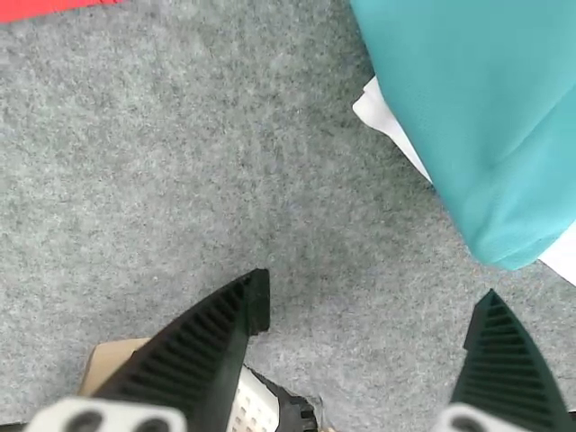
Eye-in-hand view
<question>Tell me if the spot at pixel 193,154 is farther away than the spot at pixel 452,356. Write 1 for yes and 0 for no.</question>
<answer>0</answer>
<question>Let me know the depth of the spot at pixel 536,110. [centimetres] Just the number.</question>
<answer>14.6</answer>
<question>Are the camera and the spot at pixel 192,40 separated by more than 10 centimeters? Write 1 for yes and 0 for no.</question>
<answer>1</answer>
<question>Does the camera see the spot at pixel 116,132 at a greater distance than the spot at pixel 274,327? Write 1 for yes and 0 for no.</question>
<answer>0</answer>
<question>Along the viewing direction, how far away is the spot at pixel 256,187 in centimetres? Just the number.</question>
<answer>22.1</answer>
